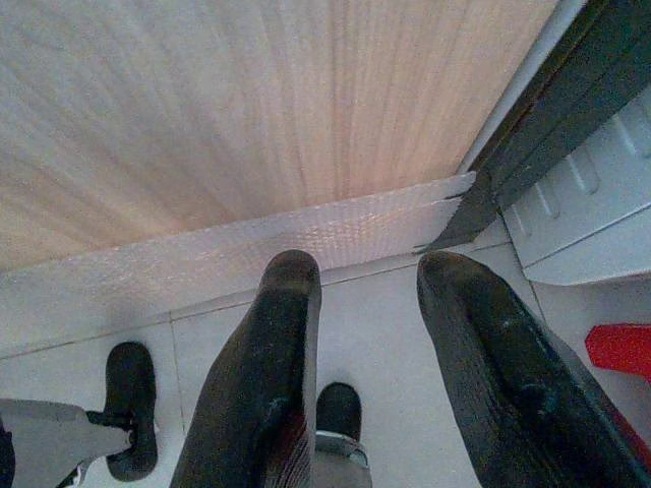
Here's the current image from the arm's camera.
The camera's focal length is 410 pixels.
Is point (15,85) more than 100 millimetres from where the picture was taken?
yep
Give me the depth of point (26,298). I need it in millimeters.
454 millimetres
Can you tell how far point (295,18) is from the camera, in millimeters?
188 millimetres
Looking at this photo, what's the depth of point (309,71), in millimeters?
223 millimetres
